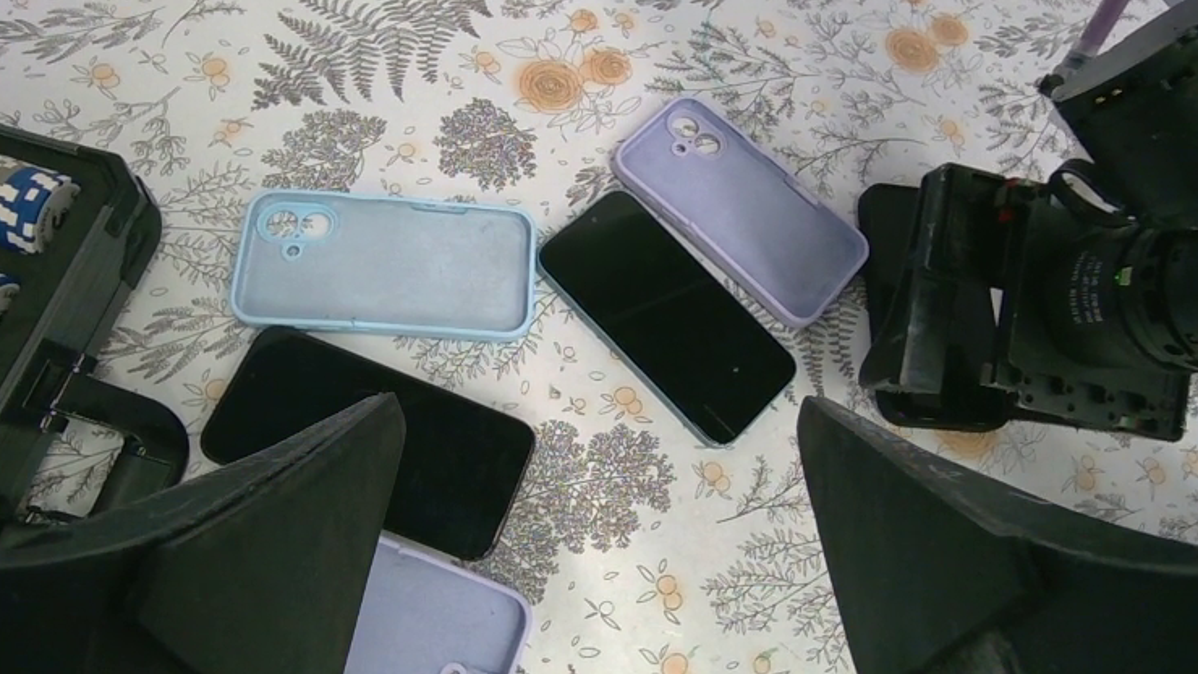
What's your best estimate of how long the dark phone at (x=695, y=342) is, in cm? No need to be exact. Leave out the unit.

15

What's the biggest dimension of the lilac case at (x=724, y=195), in cm? No need to be exact. Leave out the unit.

15

How long is the light blue case at (x=376, y=264) physically, in cm? No need to be exact. Leave out the unit.

15

